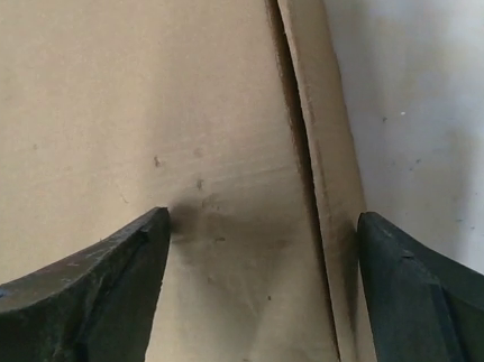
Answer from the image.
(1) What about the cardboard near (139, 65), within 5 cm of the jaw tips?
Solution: No
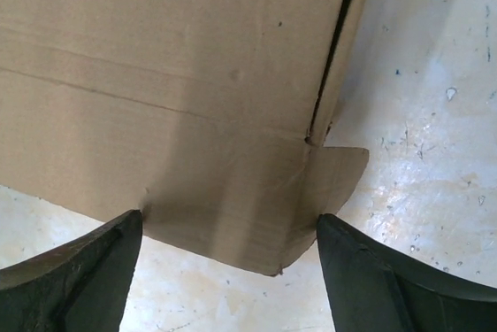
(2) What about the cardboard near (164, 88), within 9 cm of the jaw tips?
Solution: Yes
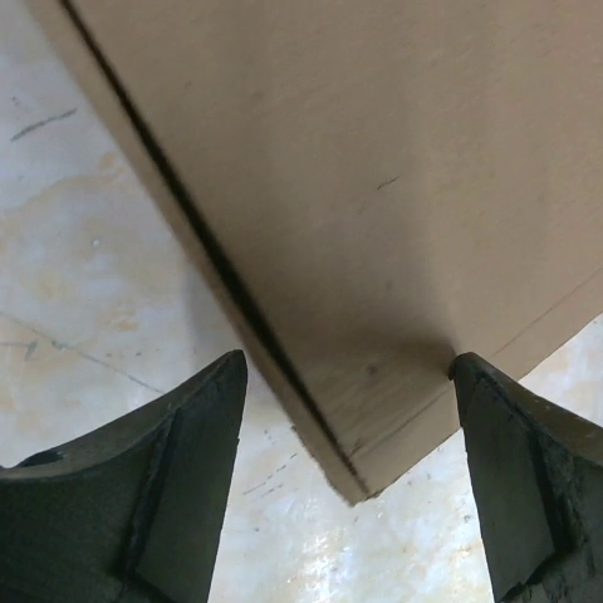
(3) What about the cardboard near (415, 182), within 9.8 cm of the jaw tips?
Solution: Yes
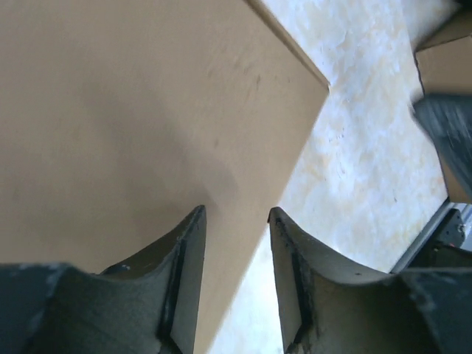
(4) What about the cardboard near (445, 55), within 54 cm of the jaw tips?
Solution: Yes
